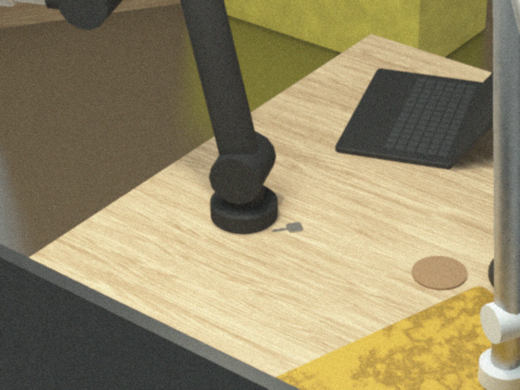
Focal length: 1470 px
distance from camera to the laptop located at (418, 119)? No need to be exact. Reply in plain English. That's 2.6 m.
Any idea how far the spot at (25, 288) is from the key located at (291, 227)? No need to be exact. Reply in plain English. Best guess: 0.7 m.
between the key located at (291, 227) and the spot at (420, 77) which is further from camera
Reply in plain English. The spot at (420, 77), by depth.
